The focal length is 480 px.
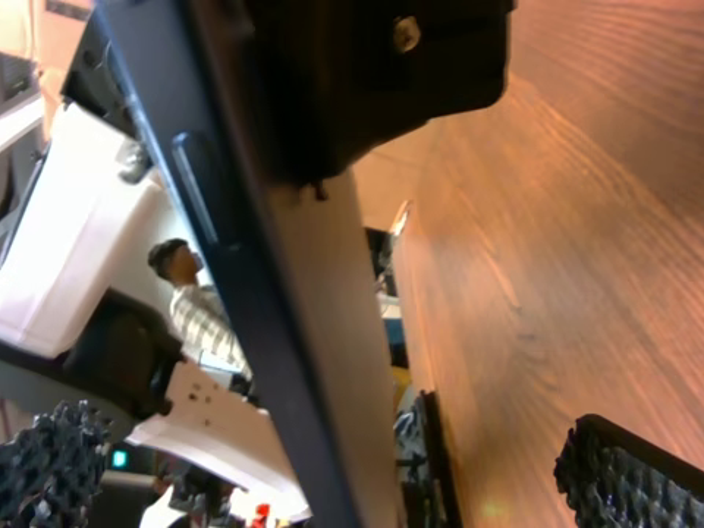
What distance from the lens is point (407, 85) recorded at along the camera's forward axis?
0.357 ft

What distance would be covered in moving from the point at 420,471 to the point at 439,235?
0.31 metres

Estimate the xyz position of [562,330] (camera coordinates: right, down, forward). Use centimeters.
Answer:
(16.9, 5.4, 38.5)

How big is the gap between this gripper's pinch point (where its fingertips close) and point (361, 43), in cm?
8.2

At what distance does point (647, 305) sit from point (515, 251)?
0.571 ft

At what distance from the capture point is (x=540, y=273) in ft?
1.42

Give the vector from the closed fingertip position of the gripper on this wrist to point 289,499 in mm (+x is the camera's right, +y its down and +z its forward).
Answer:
(-55, 182, 340)

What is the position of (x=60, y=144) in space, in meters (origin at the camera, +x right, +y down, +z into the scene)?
(-0.137, -0.056, 0.219)

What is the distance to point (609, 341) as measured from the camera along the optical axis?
0.34 m

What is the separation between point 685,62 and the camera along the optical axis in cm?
32.8

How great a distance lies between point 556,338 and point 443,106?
32.6 centimetres

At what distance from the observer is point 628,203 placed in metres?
0.35

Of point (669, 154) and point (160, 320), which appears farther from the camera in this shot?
point (160, 320)

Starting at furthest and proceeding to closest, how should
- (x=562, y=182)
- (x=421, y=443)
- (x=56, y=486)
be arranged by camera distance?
(x=421, y=443) → (x=562, y=182) → (x=56, y=486)

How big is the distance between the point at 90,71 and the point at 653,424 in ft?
1.16

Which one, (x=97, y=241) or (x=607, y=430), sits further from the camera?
(x=97, y=241)

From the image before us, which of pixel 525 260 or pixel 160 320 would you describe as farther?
pixel 525 260

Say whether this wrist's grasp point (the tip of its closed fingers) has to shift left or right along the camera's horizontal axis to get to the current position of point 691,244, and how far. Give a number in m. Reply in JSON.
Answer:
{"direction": "right", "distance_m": 0.208}

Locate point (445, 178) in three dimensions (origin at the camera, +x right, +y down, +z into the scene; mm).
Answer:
(139, -128, 713)

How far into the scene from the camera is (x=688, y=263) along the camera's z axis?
0.29 m

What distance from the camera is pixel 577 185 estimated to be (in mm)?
410

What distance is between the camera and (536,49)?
53.4 cm

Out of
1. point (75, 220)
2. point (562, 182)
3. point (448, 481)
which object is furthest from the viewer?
point (448, 481)

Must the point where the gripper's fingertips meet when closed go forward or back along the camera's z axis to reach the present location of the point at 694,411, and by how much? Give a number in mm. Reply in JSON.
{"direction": "forward", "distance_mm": 171}

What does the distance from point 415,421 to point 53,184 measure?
0.47m

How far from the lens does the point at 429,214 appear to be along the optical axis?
0.74 m

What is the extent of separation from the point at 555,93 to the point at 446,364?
0.32 meters
